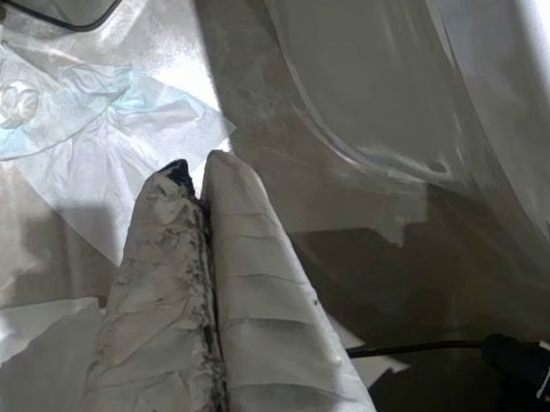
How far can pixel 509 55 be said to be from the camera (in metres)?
0.235

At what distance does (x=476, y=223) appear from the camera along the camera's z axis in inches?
26.06

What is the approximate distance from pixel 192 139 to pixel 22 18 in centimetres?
19.3

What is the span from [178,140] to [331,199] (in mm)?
154

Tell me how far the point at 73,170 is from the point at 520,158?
43.2cm

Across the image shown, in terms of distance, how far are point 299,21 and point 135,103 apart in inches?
6.45

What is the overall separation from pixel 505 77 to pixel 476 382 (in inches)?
17.60

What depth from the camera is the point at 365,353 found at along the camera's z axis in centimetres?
63.3

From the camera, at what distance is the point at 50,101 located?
1.904ft

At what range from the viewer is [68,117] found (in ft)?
1.925

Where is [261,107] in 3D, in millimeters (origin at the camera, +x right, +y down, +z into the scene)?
(-15, -93, 633)

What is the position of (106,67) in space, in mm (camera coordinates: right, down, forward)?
(-158, -130, 603)

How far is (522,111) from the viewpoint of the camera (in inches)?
9.42

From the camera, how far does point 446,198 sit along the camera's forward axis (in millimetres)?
658

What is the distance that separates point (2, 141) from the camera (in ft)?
1.884

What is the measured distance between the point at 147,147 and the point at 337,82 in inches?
7.07

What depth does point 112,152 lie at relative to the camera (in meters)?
0.597

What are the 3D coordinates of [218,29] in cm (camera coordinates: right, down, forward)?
(-5.5, -16.6, 62.7)
